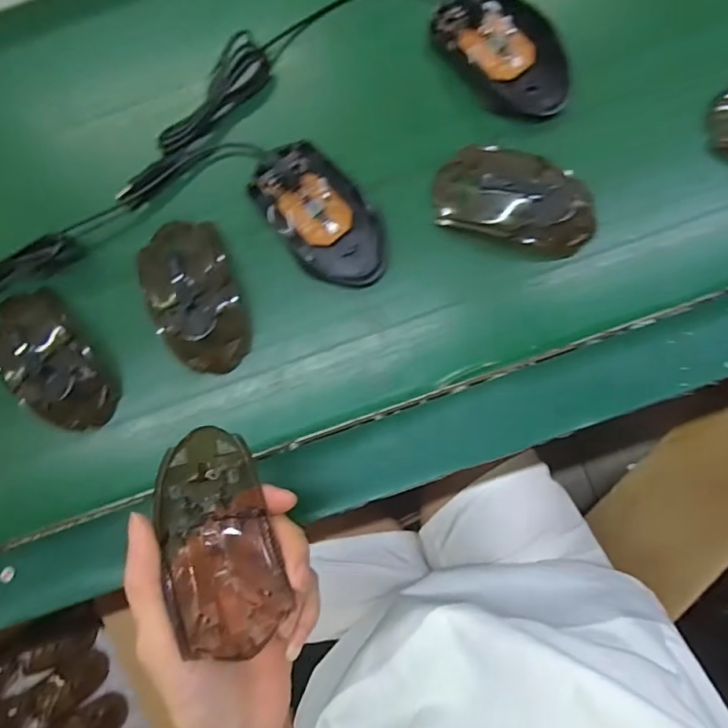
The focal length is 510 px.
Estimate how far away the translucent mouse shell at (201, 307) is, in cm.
34.4
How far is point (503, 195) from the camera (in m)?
0.324
